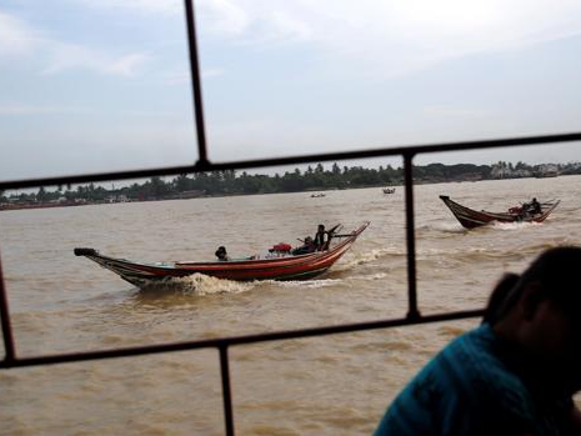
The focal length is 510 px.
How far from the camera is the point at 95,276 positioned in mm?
17827

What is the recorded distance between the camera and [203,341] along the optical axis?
45.6 inches

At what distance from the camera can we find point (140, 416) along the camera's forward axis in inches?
261

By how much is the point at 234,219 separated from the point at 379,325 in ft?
134

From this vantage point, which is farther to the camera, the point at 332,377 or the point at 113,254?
the point at 113,254

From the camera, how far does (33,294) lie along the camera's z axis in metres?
15.6

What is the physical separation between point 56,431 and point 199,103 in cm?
671

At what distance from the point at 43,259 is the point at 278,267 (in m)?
15.8

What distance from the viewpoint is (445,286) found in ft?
42.0

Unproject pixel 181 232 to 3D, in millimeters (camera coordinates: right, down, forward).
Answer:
(-6909, 956, 32166)

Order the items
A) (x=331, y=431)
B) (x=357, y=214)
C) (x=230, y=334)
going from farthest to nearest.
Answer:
(x=357, y=214) → (x=230, y=334) → (x=331, y=431)

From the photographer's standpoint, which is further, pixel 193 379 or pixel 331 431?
pixel 193 379

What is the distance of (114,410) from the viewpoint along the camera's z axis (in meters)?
6.87

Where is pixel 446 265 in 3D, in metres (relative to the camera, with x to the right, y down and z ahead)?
(4.72, 1.44, 15.64)

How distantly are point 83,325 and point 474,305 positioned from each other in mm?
8743

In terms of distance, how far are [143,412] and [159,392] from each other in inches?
22.9

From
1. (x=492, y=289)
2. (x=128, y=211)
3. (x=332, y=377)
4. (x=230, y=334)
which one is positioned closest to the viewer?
(x=492, y=289)

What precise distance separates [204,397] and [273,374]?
3.72 feet

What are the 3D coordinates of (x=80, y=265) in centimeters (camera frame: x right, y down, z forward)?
(-861, 195, 2062)

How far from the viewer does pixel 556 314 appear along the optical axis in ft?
2.76

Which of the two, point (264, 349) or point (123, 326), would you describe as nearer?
point (264, 349)

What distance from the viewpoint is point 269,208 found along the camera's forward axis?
182ft

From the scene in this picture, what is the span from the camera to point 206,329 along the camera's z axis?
10814 mm
